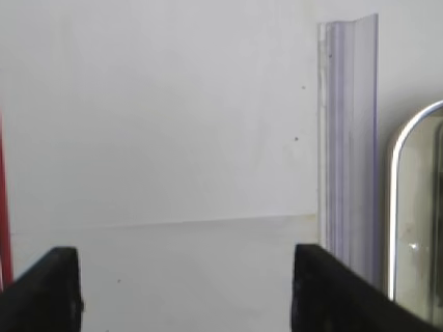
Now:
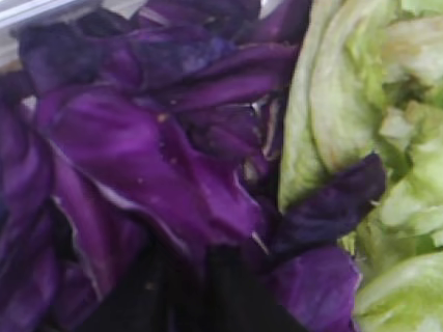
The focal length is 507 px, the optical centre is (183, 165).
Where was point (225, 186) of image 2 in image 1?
out of view
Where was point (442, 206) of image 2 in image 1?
out of view
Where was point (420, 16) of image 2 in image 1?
out of view
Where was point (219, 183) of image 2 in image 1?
out of view
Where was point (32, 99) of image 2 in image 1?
out of view
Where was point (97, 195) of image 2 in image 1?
out of view
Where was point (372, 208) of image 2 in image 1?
out of view
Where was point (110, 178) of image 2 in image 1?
out of view
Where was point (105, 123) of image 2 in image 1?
out of view
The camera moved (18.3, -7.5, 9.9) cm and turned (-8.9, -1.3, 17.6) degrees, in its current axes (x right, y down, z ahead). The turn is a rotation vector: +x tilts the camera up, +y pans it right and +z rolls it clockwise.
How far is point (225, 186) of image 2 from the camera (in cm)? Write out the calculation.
In image 1: out of view, so can't triangulate
Depth by eye ≈ 13.0 cm
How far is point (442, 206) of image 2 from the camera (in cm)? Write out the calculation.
In image 1: out of view, so can't triangulate
Depth by eye ≈ 13.0 cm
